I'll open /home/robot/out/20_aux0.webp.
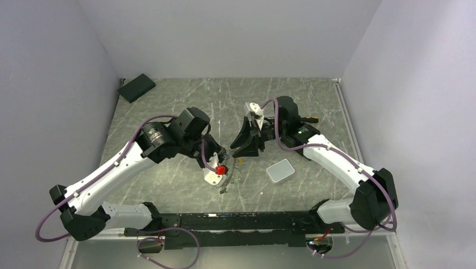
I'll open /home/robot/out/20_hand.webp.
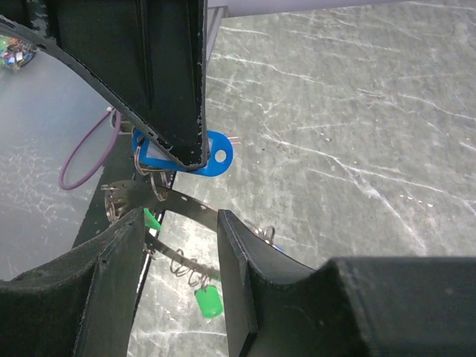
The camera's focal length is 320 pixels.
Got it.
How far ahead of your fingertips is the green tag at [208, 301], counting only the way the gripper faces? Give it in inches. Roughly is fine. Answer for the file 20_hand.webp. Approx. 2 in.
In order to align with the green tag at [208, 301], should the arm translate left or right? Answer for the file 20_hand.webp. Right.
